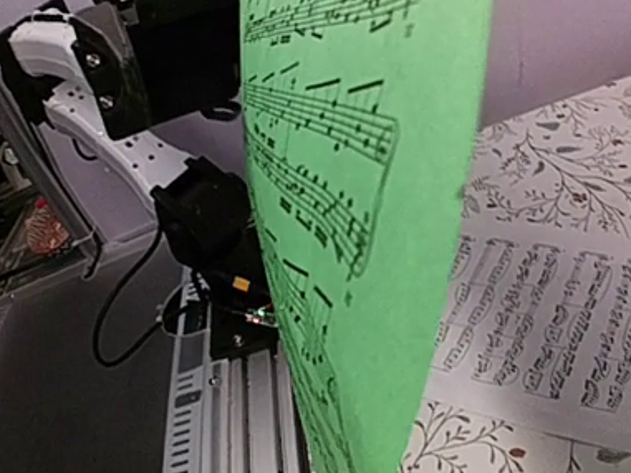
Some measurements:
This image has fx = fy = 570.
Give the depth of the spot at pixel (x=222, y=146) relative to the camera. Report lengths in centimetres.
About 75.7 cm
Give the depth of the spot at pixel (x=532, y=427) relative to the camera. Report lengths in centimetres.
About 37.0 cm
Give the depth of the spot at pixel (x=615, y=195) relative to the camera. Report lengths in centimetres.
About 50.9 cm
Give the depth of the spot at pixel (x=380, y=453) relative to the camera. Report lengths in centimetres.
About 7.5 cm
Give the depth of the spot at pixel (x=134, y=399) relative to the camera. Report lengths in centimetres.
About 54.5 cm
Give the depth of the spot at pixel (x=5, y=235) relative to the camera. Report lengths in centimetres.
About 118.7 cm
